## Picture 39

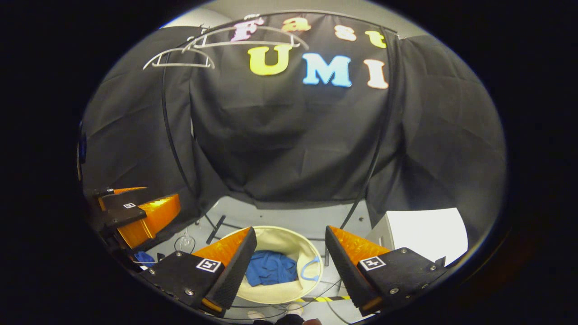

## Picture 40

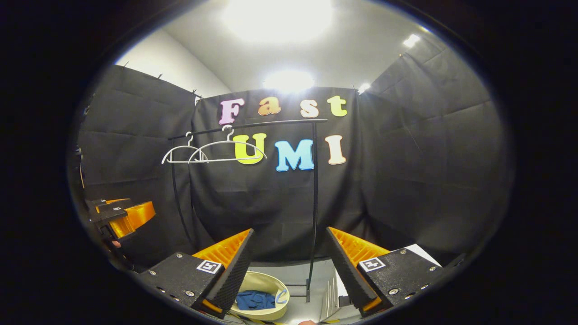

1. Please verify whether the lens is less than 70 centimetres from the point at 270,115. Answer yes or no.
No
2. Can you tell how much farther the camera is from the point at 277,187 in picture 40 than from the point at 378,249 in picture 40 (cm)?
119.0
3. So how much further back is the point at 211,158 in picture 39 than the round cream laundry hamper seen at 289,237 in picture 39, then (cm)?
57.5
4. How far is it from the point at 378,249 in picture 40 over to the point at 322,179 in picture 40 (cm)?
119.6
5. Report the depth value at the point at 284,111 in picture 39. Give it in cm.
94.0
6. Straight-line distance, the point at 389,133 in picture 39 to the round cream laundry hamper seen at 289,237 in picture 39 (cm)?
106.6
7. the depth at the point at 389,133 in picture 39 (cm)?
90.6
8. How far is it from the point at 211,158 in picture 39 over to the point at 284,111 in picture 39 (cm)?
75.9
